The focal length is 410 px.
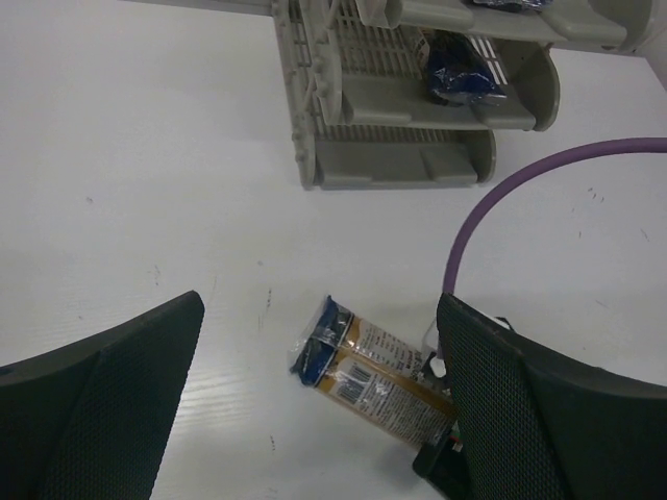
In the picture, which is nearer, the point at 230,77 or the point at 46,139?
the point at 46,139

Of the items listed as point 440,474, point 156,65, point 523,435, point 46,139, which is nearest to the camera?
point 523,435

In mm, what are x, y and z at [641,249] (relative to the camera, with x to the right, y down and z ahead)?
(433, -6, 569)

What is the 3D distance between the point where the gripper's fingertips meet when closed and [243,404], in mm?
249

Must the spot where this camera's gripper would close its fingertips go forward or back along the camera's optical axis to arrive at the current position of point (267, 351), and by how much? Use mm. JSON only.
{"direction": "forward", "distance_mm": 230}

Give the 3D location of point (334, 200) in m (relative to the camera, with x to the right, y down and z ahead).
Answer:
(0.000, -0.060, 0.465)

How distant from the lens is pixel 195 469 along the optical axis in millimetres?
329

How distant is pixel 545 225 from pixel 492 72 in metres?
0.218

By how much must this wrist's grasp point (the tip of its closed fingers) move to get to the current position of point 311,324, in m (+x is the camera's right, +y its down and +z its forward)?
(-0.016, 0.052, 0.251)

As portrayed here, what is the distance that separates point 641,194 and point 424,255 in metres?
0.406

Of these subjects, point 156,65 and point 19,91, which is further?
point 156,65

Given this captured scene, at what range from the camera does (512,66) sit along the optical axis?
43.8cm

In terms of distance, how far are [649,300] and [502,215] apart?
0.229 metres

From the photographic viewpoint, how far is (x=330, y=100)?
13.72 inches

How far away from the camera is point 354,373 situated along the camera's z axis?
1.229 ft

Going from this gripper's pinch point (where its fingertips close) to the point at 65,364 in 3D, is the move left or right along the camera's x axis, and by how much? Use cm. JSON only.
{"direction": "left", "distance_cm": 4.8}

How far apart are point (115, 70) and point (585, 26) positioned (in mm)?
468

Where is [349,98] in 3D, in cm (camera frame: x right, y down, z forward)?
(1.4, -13.9, 36.4)

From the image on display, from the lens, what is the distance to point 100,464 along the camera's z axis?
0.279 ft

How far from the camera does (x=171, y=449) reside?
0.330 metres

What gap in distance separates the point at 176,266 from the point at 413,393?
25.3 cm

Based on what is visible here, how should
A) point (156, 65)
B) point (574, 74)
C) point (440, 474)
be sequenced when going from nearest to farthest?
point (440, 474) → point (156, 65) → point (574, 74)

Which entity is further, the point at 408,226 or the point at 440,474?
the point at 408,226

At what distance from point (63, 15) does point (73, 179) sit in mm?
226

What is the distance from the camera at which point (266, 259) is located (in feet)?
1.363

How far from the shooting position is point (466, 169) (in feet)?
1.680

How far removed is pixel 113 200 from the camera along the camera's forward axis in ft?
1.304
